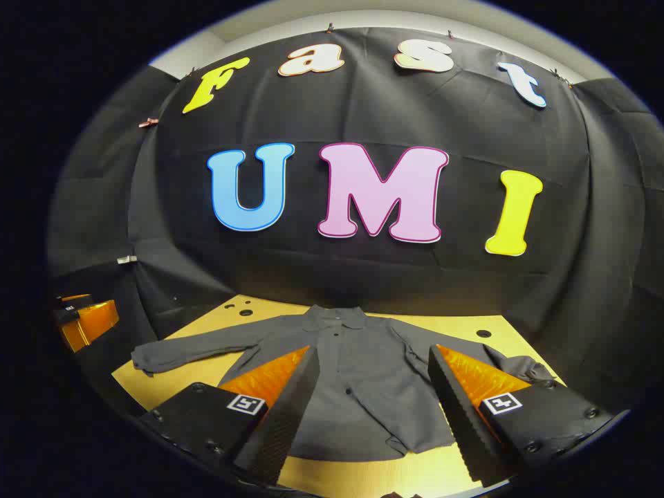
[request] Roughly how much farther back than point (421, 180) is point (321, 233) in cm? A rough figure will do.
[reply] Around 12 cm
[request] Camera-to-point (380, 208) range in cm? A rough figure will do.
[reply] Around 62 cm
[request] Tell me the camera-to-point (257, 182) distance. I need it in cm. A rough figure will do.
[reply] Around 67 cm
